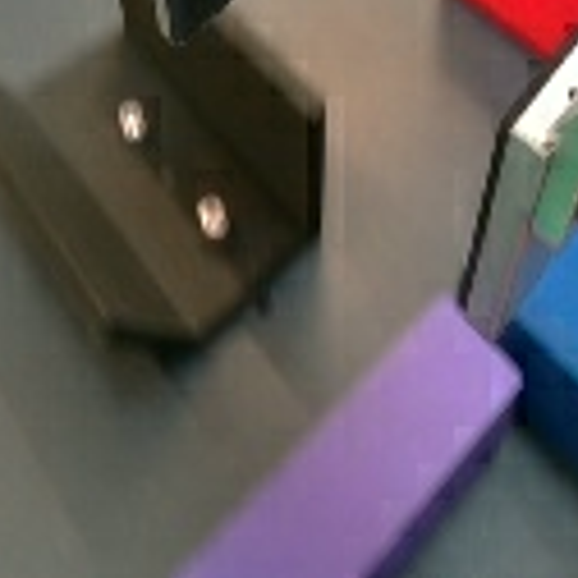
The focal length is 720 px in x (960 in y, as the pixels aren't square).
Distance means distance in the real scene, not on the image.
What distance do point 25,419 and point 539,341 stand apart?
0.159m

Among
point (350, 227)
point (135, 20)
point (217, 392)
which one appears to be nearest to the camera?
point (217, 392)

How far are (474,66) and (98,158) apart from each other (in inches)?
6.25

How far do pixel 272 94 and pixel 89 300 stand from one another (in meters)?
0.077

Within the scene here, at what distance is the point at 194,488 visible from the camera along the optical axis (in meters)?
0.218

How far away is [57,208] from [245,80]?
0.070 m

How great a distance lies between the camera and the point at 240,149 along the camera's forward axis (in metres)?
0.266

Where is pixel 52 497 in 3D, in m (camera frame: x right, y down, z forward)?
(-0.071, 0.047, 0.217)

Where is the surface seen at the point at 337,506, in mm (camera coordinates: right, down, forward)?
(12, 42, 183)

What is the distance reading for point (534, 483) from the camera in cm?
21.6

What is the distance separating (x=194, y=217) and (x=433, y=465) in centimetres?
11.4

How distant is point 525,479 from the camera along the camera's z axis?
0.713 ft

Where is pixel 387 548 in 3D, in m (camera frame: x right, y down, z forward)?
(0.025, 0.049, 0.180)

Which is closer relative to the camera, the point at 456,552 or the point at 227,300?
the point at 456,552

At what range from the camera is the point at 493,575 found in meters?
0.204

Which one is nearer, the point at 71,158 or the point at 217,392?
the point at 217,392

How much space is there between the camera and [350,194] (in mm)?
272

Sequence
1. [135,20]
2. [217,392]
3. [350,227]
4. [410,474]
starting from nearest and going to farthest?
[410,474]
[217,392]
[350,227]
[135,20]

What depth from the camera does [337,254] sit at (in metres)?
0.258

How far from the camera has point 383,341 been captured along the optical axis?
24.1 centimetres

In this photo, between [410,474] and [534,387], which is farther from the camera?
[534,387]

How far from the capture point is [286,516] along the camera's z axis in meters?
0.182
